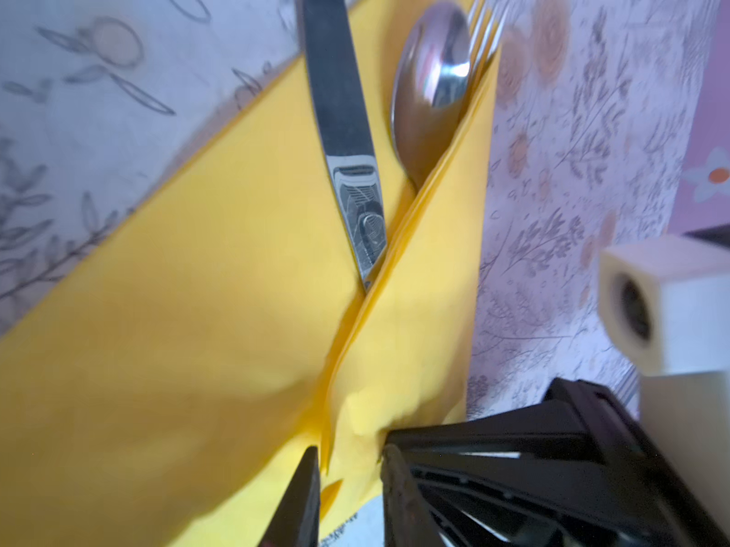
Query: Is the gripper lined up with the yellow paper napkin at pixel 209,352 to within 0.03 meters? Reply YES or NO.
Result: NO
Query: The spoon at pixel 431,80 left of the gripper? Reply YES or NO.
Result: NO
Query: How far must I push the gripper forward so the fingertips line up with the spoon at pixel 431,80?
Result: approximately 2 inches
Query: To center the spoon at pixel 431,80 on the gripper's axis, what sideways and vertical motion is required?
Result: right 1 inch; up 4 inches
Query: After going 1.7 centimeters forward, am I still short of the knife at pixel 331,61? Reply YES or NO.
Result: YES
